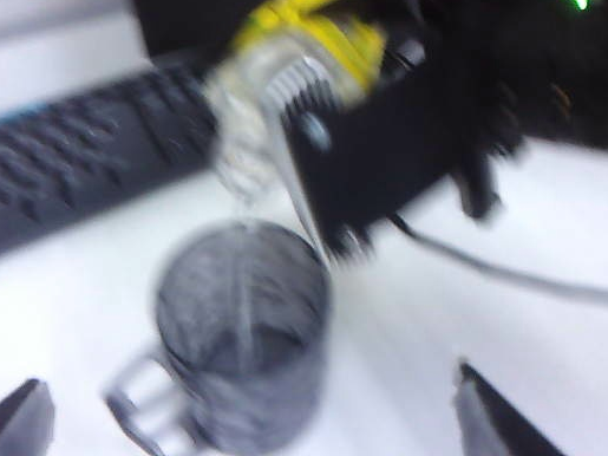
The along-axis distance from the fingertips to the cup located at (244, 333) works out to 17.0 cm.
The arm's lateral step to align the jaws with the cup located at (244, 333) is 2.7 cm left.
